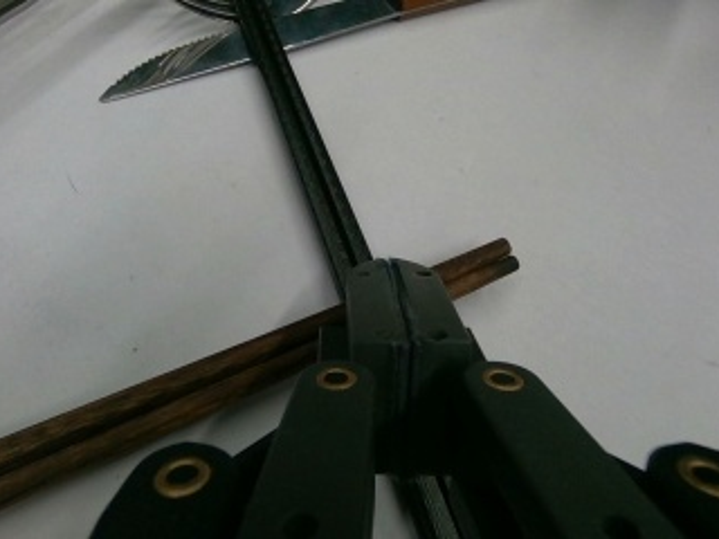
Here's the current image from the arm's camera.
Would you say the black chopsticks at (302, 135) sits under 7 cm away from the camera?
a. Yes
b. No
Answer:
b
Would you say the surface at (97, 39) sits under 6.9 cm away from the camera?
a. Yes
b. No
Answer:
b
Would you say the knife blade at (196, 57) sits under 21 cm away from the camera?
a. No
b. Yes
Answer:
b
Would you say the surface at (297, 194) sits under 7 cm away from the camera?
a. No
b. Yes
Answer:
a
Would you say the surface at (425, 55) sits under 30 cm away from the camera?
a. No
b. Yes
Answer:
b
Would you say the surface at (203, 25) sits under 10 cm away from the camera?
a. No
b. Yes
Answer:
a
